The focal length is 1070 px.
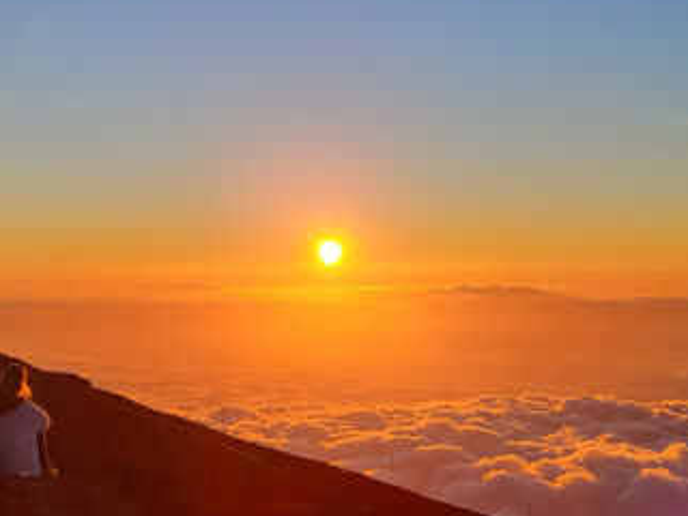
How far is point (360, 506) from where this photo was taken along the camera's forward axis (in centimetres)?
2751

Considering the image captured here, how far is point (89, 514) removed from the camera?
12.0m

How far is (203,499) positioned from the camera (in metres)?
20.2

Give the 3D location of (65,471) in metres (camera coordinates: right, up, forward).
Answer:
(-4.32, -3.32, 16.57)

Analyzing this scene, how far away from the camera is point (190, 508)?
16514 millimetres

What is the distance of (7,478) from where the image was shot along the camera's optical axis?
1191 centimetres

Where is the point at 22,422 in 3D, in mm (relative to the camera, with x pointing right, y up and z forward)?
(-3699, -1911, 12196)

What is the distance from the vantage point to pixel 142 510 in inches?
548

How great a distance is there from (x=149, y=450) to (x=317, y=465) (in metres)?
10.5

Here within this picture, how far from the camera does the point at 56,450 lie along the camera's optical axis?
1888 centimetres

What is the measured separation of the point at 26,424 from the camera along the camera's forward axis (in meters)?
12.2

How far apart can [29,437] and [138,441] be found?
42.8 feet

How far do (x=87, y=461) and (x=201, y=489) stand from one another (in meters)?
4.07

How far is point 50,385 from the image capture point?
25.7 m

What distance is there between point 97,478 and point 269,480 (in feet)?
31.7

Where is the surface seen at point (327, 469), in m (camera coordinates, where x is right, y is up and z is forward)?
(-0.62, -6.48, 34.27)
